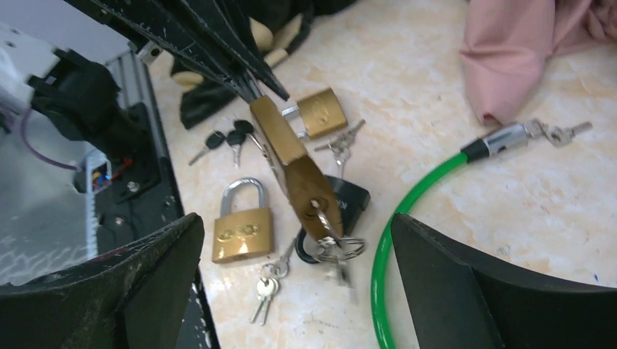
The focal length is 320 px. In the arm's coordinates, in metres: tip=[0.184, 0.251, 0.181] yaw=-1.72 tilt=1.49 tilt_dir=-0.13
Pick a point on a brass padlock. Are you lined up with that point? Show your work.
Brass padlock: at (243, 228)
Where the gripper would land if lowered vertically: (352, 305)
Offset right in the picture ~ -0.108 m
Offset up in the picture ~ 0.081 m
Picture right, in the arm's axes = (cos(yaw), sin(yaw)) = (cos(-1.72), sin(-1.72)) = (-0.149, -0.989)
Picture up, in the arm's axes = (-sin(yaw), cos(yaw)) = (0.989, -0.149)
Move = offset right * picture right + offset up * picture up = -0.108 * (-0.149, -0.989) + 0.081 * (0.989, -0.149) = (0.096, 0.095) m
Target = tip + move = (0.184, 0.251) + (0.096, 0.095) = (0.280, 0.346) m
Length of the move = sqrt(0.096**2 + 0.095**2) = 0.135 m
Lined up (within 0.02 m)? 0.135 >= 0.02, so no
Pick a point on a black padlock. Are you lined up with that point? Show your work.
Black padlock: at (352, 194)
Where the gripper would land if lowered vertically: (352, 305)
Offset right in the picture ~ 0.012 m
Offset up in the picture ~ 0.095 m
Picture right, in the arm's axes = (cos(yaw), sin(yaw)) = (cos(-1.72), sin(-1.72)) = (-0.149, -0.989)
Picture up, in the arm's axes = (-sin(yaw), cos(yaw)) = (0.989, -0.149)
Move = offset right * picture right + offset up * picture up = 0.012 * (-0.149, -0.989) + 0.095 * (0.989, -0.149) = (0.092, -0.026) m
Target = tip + move = (0.184, 0.251) + (0.092, -0.026) = (0.276, 0.225) m
Length of the move = sqrt(0.092**2 + (-0.026)**2) = 0.096 m
Lined up (within 0.02 m)? 0.096 >= 0.02, so no
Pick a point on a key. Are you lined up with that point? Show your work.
Key: at (215, 139)
Where the gripper would land if lowered vertically: (352, 305)
Offset right in the picture ~ -0.173 m
Offset up in the picture ~ 0.228 m
Picture right, in the arm's axes = (cos(yaw), sin(yaw)) = (cos(-1.72), sin(-1.72)) = (-0.149, -0.989)
Picture up, in the arm's axes = (-sin(yaw), cos(yaw)) = (0.989, -0.149)
Move = offset right * picture right + offset up * picture up = -0.173 * (-0.149, -0.989) + 0.228 * (0.989, -0.149) = (0.251, 0.137) m
Target = tip + move = (0.184, 0.251) + (0.251, 0.137) = (0.435, 0.388) m
Length of the move = sqrt(0.251**2 + 0.137**2) = 0.286 m
Lined up (within 0.02 m)? 0.286 >= 0.02, so no
